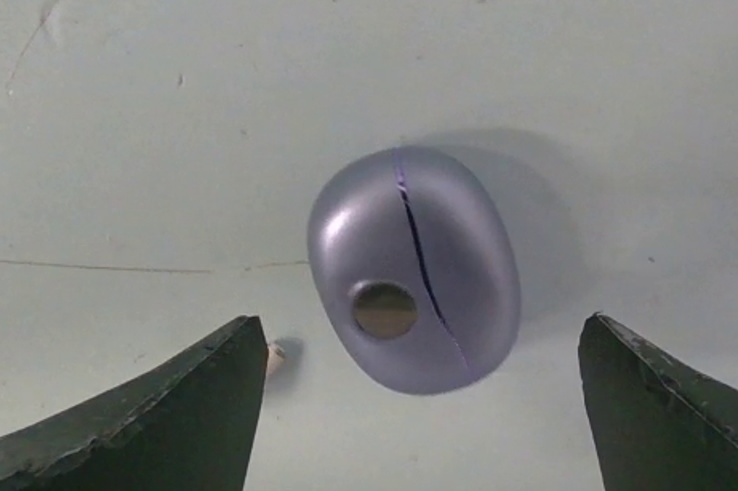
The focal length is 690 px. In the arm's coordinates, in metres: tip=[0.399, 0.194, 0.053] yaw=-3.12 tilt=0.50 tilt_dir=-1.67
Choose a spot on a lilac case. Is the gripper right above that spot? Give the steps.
Lilac case: at (405, 223)
Spot straight below the gripper: (418, 303)
Gap right in the picture ≈ -0.003 m
Gap up in the picture ≈ 0.019 m
Picture right, in the arm's axes = (cos(yaw), sin(yaw)) = (cos(-3.12), sin(-3.12)) = (-1.000, -0.022)
Picture up, in the arm's axes = (-sin(yaw), cos(yaw)) = (0.022, -1.000)
Move = gap right × picture right + gap up × picture up = -0.003 × (-1.000, -0.022) + 0.019 × (0.022, -1.000) = (0.003, -0.019) m
Goal = tip + move = (0.399, 0.194) + (0.003, -0.019) = (0.402, 0.175) m
Length of the move = √(0.003² + (-0.019)²) = 0.019 m
Lined up (within 0.02 m)? 0.019 < 0.02, so yes
